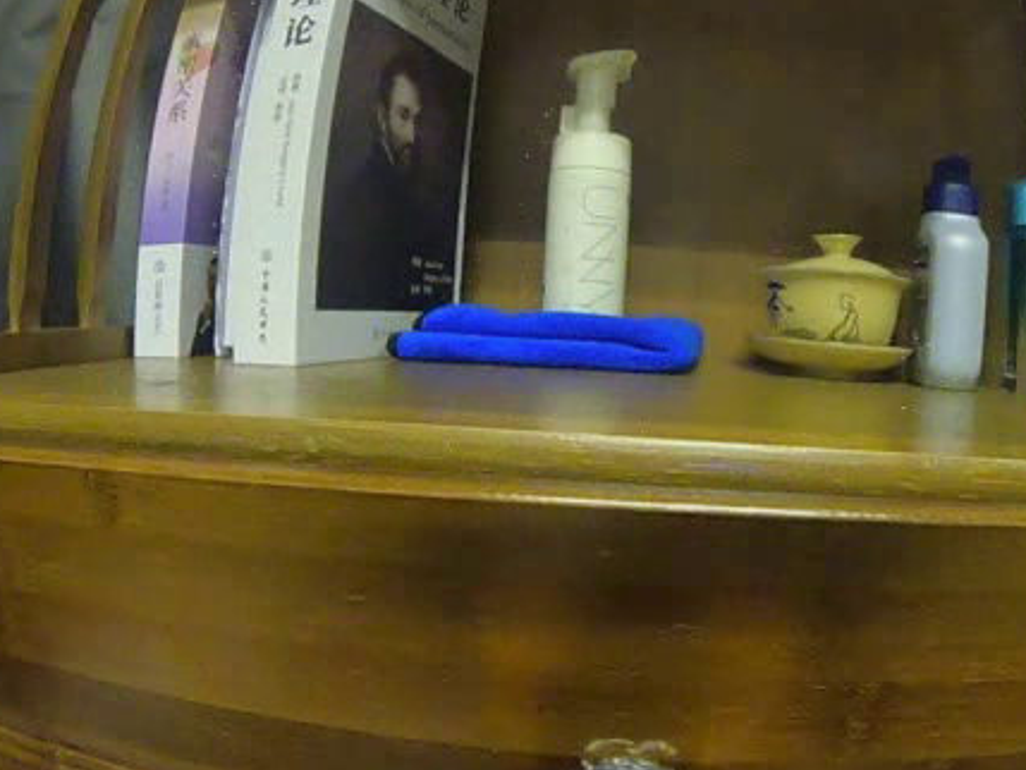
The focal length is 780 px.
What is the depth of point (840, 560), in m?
0.156
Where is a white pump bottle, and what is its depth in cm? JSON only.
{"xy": [589, 149], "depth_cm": 36.9}
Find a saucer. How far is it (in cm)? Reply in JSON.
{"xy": [835, 359], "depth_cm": 36.8}
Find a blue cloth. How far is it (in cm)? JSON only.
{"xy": [462, 335], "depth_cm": 34.9}
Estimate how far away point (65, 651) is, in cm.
16.5
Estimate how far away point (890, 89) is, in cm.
44.1
